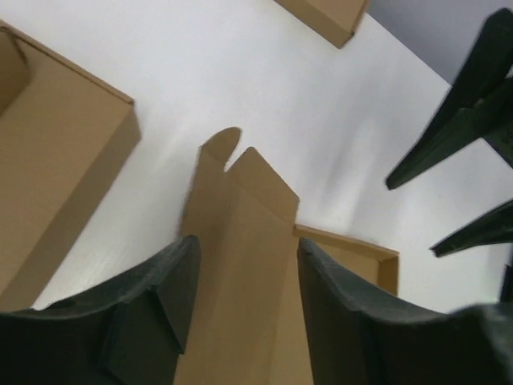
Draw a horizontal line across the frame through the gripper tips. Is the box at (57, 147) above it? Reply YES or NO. YES
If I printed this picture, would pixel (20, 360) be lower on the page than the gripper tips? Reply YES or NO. YES
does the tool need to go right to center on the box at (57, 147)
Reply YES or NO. NO
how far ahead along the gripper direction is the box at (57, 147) about 0.094m
